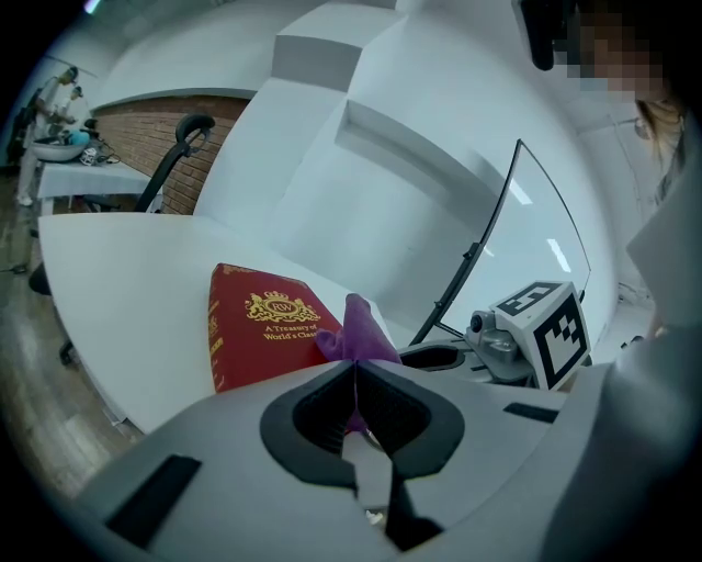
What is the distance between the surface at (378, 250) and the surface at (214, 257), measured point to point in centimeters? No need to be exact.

The distance separating the surface at (378, 250) and the surface at (214, 257) is roughly 67 centimetres.

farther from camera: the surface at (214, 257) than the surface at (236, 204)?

No.

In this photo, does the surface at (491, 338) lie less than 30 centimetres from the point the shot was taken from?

Yes.

